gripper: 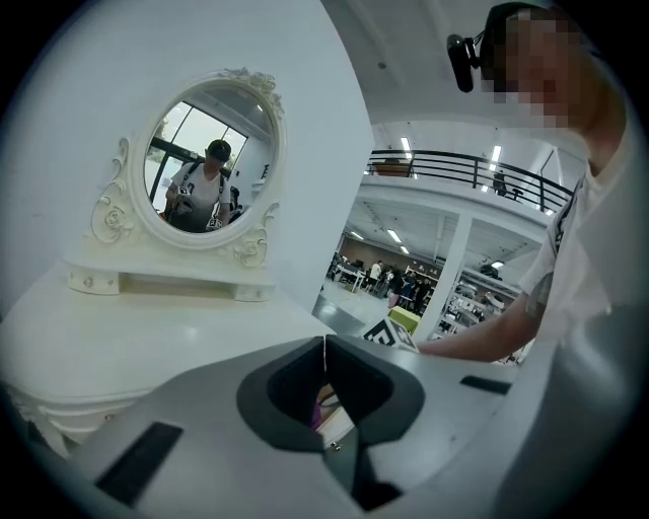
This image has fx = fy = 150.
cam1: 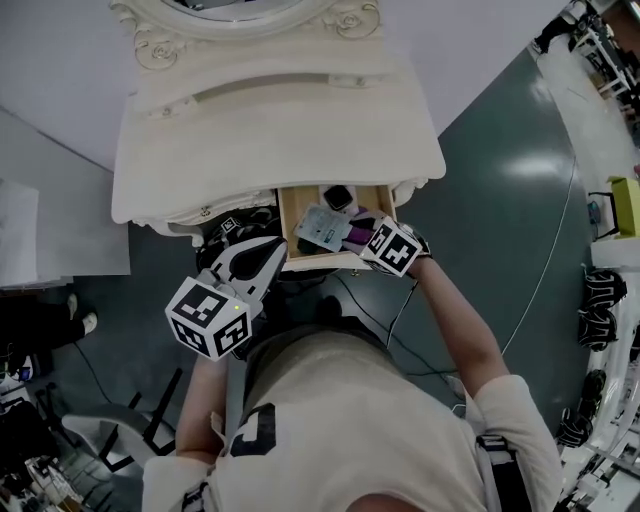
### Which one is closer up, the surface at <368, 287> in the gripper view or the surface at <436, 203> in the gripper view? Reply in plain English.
Between the surface at <368, 287> in the gripper view and the surface at <436, 203> in the gripper view, the one closer to the camera is the surface at <436, 203> in the gripper view.

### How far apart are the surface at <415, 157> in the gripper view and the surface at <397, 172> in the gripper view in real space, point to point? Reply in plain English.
The straight-line distance between the surface at <415, 157> in the gripper view and the surface at <397, 172> in the gripper view is 0.68 metres.

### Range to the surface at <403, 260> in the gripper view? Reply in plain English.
From the look of it, the surface at <403, 260> in the gripper view is 4.90 metres from the camera.

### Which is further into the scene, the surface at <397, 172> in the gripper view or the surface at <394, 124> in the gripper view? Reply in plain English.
Given the surface at <397, 172> in the gripper view and the surface at <394, 124> in the gripper view, the farther one from the lens is the surface at <394, 124> in the gripper view.

